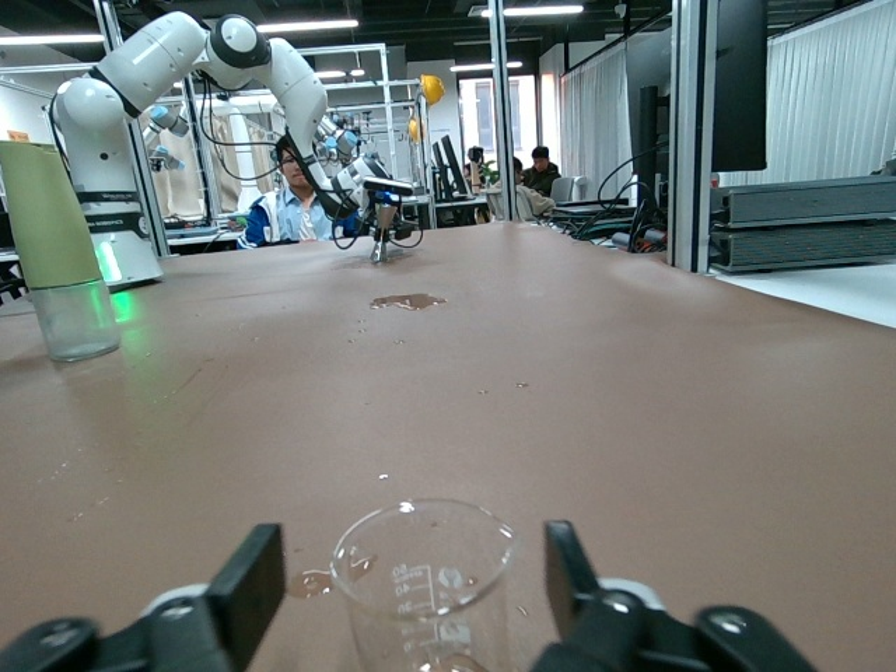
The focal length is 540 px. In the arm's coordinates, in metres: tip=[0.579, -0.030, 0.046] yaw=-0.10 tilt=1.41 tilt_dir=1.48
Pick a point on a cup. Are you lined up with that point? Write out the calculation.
Cup: at (417, 570)
Going straight down, the gripper lands at: (429, 663)
Offset right in the picture ~ -0.007 m
Offset up in the picture ~ 0.048 m
Picture right, in the arm's axes = (cos(yaw), sin(yaw)) = (cos(-0.10), sin(-0.10)) = (0.995, -0.100)
Picture up, in the arm's axes = (-sin(yaw), cos(yaw)) = (0.100, 0.995)
Move = offset right * picture right + offset up * picture up = -0.007 * (0.995, -0.100) + 0.048 * (0.100, 0.995) = (-0.002, 0.048) m
New position = tip + move = (0.579, -0.030) + (-0.002, 0.048) = (0.577, 0.018) m
Distance to move = sqrt((-0.002)**2 + 0.048**2) = 0.048 m
Lined up (within 0.02 m)? 0.048 >= 0.02, so no
